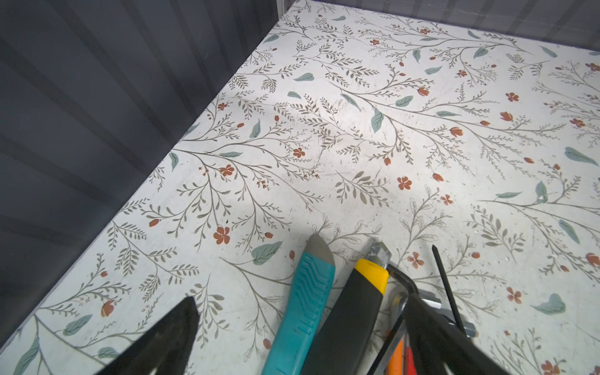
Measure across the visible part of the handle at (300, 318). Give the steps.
Physical span ≈ 2.9 cm
Edge pixels: (285, 313), (318, 324)
Apparent span = sqrt((318 - 285)^2 + (324 - 313)^2) = 35 px
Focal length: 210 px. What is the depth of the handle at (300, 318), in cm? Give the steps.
Depth = focal length * physical span / apparent span = 210 * 2.9 / 35 = 17.4 cm
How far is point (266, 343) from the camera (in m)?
0.181
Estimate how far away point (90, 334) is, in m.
0.189
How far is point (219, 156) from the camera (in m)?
0.269
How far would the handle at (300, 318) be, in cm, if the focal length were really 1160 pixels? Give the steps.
Depth = focal length * physical span / apparent span = 1160 * 2.9 / 35 = 96.1 cm
